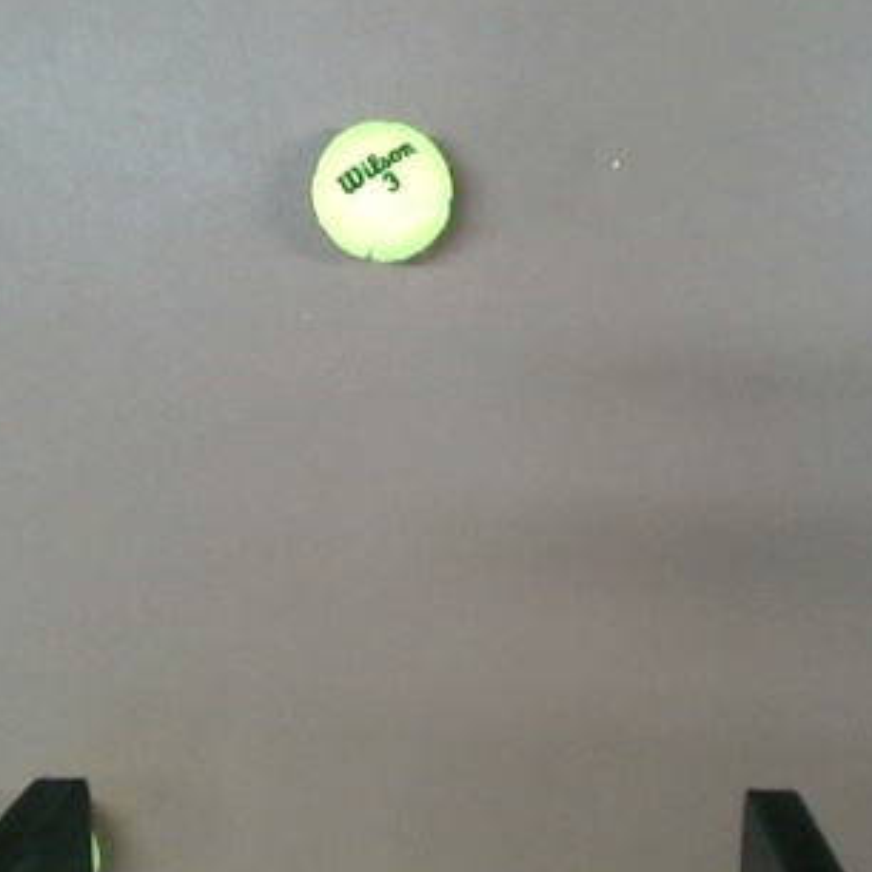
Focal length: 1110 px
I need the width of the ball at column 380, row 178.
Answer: 0.068 m.
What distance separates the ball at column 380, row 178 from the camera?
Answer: 0.522 m.
